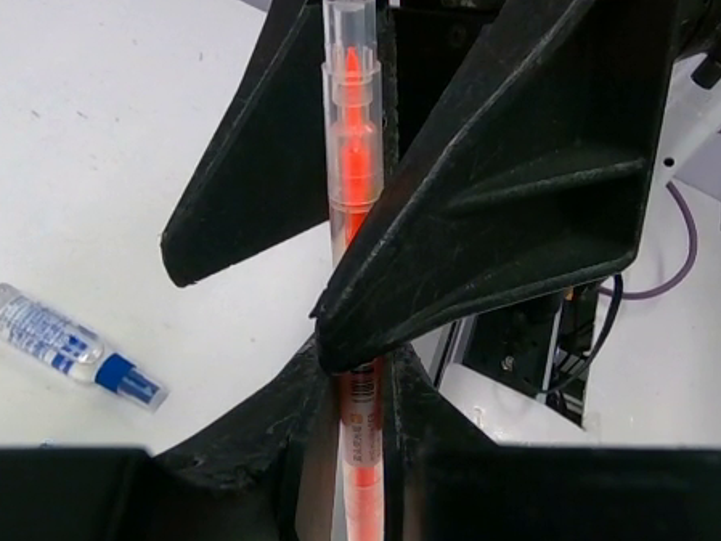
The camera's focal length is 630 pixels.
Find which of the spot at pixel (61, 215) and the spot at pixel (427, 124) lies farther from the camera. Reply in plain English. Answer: The spot at pixel (61, 215), I'd say.
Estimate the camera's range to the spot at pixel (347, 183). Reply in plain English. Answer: Close to 0.113 metres.
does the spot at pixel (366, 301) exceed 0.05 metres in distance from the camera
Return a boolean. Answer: true
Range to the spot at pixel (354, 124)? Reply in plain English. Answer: Approximately 0.107 metres.
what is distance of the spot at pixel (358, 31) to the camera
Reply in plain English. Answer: Somewhere near 0.102 metres.
